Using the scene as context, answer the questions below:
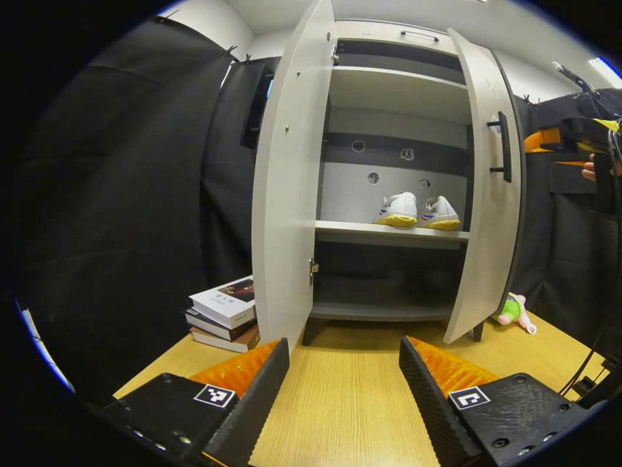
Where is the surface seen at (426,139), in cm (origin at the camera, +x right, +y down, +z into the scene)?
(34.8, -34.4, 59.4)

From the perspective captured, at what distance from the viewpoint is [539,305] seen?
0.693m

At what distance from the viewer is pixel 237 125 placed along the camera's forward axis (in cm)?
85.7

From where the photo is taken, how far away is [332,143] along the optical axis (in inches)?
25.62

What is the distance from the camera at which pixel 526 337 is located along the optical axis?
0.357 meters

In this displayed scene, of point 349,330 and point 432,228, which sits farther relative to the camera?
point 349,330

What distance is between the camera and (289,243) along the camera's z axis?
0.291 metres

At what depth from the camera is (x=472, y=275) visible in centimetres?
26.2

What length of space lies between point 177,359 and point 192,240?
56.3cm

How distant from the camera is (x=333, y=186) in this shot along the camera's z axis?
0.674 m

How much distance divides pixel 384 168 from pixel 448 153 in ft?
0.734

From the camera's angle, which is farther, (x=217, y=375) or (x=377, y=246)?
(x=377, y=246)

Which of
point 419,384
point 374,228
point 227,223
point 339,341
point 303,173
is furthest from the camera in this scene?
point 227,223

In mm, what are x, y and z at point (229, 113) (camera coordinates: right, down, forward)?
(-395, -605, 853)

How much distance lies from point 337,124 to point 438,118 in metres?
0.330

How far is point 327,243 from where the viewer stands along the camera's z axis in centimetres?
69.3

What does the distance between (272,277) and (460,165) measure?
69.1cm

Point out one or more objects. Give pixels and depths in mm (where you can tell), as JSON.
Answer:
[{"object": "shoe cabinet", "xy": [391, 198]}, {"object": "wooden table", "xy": [344, 405], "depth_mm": 292}]
